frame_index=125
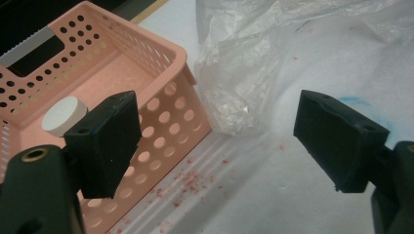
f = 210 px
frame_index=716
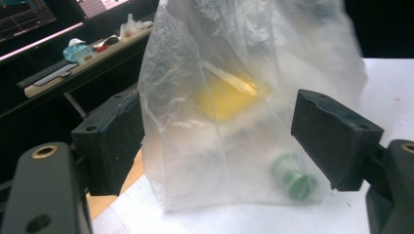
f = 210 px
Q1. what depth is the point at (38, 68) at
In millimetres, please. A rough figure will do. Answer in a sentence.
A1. The point at (38, 68) appears at a camera distance of 1305 millimetres.

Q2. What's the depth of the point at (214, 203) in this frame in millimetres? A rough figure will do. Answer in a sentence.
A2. The distance from the camera to the point at (214, 203) is 293 millimetres.

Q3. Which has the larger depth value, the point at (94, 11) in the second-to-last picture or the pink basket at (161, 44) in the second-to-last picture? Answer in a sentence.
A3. Between the point at (94, 11) in the second-to-last picture and the pink basket at (161, 44) in the second-to-last picture, the more distant from the lens is the point at (94, 11) in the second-to-last picture.

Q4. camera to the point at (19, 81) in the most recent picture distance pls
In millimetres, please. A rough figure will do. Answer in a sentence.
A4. Along the camera's viewing axis, the point at (19, 81) in the most recent picture is 1348 millimetres out.

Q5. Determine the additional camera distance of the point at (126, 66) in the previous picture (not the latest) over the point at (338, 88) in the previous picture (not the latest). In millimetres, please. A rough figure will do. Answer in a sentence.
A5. Seen from the camera, the point at (126, 66) in the previous picture (not the latest) lies further off than the point at (338, 88) in the previous picture (not the latest) by about 142 millimetres.

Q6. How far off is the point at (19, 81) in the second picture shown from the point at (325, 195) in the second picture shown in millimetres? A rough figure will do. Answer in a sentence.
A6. The straight-line distance between the point at (325, 195) in the second picture shown and the point at (19, 81) in the second picture shown is 1769 millimetres.

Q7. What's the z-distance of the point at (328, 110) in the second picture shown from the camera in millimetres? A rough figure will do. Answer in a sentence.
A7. From the look of it, the point at (328, 110) in the second picture shown is 85 millimetres from the camera.

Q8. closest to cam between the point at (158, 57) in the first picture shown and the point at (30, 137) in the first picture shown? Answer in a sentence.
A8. Of the point at (30, 137) in the first picture shown and the point at (158, 57) in the first picture shown, the one nearer the lens is the point at (158, 57) in the first picture shown.

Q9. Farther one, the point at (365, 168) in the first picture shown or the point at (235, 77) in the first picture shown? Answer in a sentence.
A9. Between the point at (365, 168) in the first picture shown and the point at (235, 77) in the first picture shown, the one lying at greater depth is the point at (235, 77) in the first picture shown.

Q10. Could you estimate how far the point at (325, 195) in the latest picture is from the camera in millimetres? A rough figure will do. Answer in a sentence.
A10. The point at (325, 195) in the latest picture has a depth from the camera of 251 millimetres.

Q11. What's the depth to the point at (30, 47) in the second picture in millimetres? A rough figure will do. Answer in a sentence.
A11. From the look of it, the point at (30, 47) in the second picture is 1177 millimetres from the camera.

